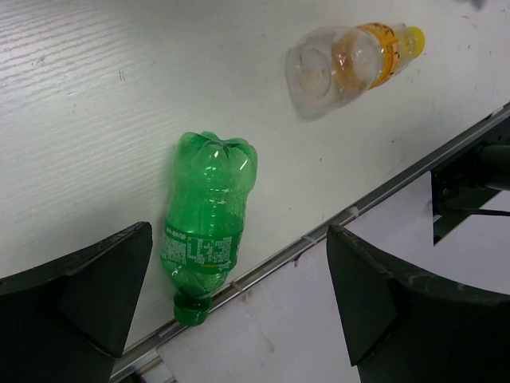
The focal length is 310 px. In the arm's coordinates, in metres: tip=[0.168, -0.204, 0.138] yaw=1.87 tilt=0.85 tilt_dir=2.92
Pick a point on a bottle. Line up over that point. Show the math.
Bottle: pixel (215, 171)
Going straight down, the gripper lands at: (185, 200)
Gap right in the picture ≈ 0.017 m
Gap up in the picture ≈ 0.021 m
Picture right, in the arm's axes = (cos(yaw), sin(yaw)) = (cos(1.87), sin(1.87)) = (-0.295, 0.956)
Picture up, in the arm's axes = (-sin(yaw), cos(yaw)) = (-0.956, -0.295)
Move = gap right × picture right + gap up × picture up = 0.017 × (-0.295, 0.956) + 0.021 × (-0.956, -0.295) = (-0.025, 0.010) m
New position = tip + move = (0.168, -0.204) + (-0.025, 0.010) = (0.143, -0.194) m
Length of the move = √((-0.025)² + 0.010²) = 0.027 m
Already lined up (within 0.02 m)? 0.027 ≥ 0.02, so no
